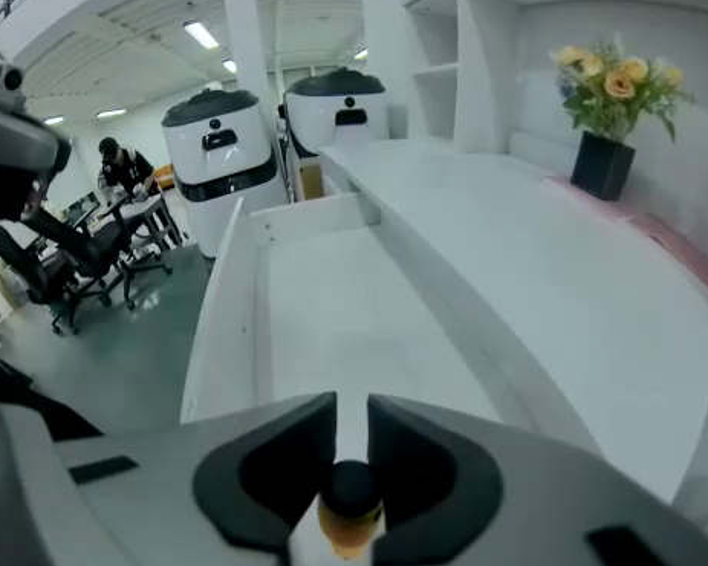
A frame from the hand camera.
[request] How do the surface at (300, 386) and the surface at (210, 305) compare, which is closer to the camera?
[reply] surface at (210, 305)
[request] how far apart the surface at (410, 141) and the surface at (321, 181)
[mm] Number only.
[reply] 394
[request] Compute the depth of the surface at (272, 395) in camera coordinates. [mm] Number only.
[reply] 249
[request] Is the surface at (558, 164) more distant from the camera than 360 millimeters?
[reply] Yes
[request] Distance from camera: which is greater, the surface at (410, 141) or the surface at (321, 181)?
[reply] surface at (321, 181)
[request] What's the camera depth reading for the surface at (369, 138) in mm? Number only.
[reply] 1132
